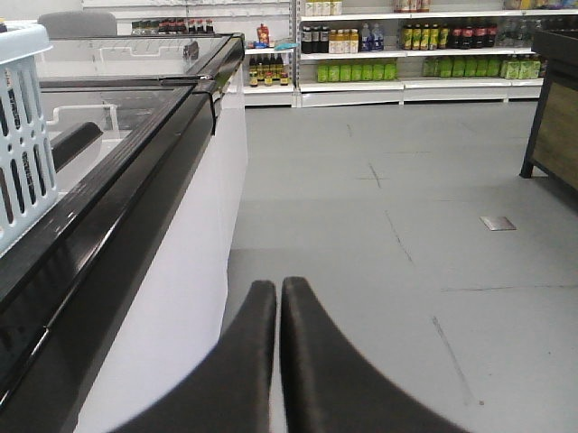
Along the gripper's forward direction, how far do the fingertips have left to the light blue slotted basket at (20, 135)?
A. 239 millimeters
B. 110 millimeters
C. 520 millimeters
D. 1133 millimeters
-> A
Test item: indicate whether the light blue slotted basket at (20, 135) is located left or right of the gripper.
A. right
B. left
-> B
